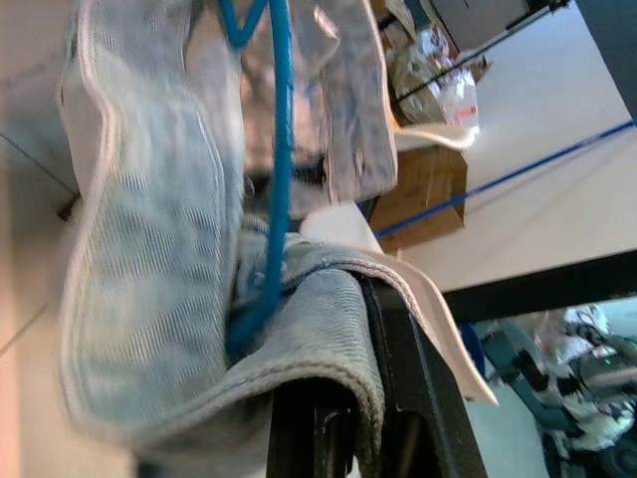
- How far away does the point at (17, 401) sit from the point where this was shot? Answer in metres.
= 0.715
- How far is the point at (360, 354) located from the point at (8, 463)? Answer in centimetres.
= 90.1
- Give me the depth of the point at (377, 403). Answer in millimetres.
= 61
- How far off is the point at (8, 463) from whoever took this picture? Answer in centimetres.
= 68.2
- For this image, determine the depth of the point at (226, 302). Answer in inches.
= 3.9
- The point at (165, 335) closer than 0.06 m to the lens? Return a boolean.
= false
